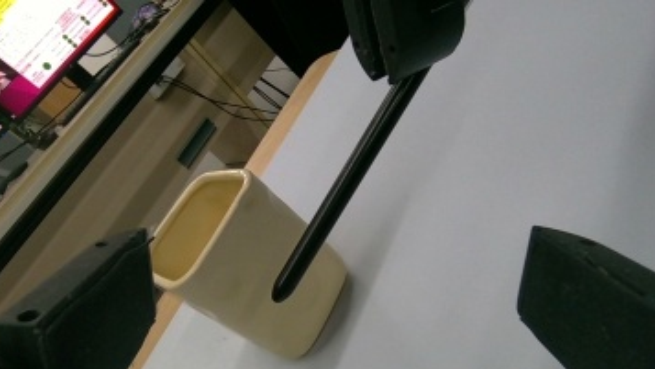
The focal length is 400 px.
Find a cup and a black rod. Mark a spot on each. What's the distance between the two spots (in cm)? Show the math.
Cup: at (228, 234), depth: about 21.5 cm
Black rod: at (400, 94), depth: about 12.4 cm
Offset across the image: about 8.3 cm
Depth offset = 21.5 - 12.4 = 9.1 cm
Straight-line distance = sqrt(offset across the image^2 + depth offset^2) = sqrt(8.3^2 + 9.1^2) = 12.3 cm
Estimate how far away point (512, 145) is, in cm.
26.1
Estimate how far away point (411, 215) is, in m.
0.28
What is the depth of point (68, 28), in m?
1.50
